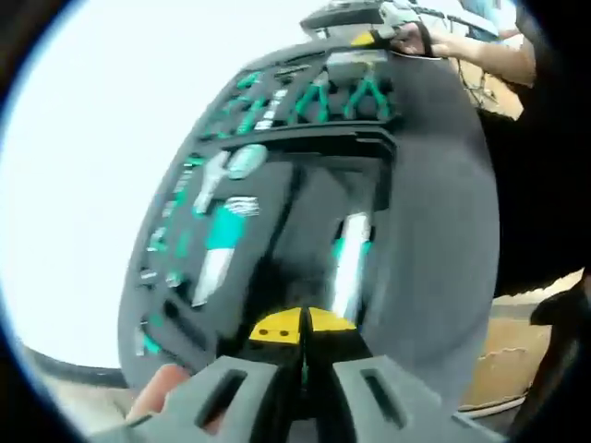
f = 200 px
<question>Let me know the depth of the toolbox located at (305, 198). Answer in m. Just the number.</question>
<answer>0.18</answer>
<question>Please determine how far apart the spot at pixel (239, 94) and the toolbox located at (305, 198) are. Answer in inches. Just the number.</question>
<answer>14</answer>
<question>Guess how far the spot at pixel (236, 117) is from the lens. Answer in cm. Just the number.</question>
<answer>31</answer>
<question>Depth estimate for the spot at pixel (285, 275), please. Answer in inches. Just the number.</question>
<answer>6</answer>
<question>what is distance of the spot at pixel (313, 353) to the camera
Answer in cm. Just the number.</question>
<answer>6</answer>
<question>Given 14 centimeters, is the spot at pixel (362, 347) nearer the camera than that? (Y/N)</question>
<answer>Y</answer>
